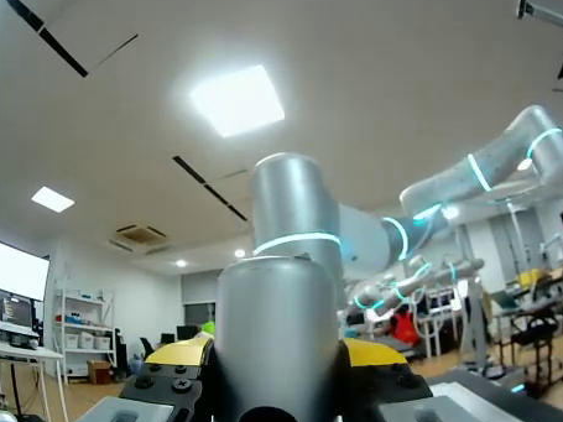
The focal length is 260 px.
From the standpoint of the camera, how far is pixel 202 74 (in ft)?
5.580

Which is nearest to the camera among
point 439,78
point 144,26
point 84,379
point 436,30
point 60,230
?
point 144,26

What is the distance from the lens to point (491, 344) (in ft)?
7.533

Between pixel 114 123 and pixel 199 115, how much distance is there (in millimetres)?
801

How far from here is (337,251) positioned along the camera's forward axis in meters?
0.278

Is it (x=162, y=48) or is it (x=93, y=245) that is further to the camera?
(x=93, y=245)

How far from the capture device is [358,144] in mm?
2601

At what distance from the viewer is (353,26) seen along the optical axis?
143.7 cm

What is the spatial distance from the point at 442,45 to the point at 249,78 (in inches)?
61.38

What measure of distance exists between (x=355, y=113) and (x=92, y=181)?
2990mm

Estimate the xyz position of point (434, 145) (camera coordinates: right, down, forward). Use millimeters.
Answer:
(1771, -788, 2604)

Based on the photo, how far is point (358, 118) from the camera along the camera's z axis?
7.416 ft

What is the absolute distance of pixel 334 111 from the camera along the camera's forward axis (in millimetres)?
2187

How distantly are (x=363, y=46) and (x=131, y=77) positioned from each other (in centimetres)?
172.2

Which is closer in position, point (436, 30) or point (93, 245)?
point (436, 30)

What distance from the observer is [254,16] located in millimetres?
1344

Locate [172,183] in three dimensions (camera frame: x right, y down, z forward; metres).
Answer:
(-1.262, -0.329, 2.855)
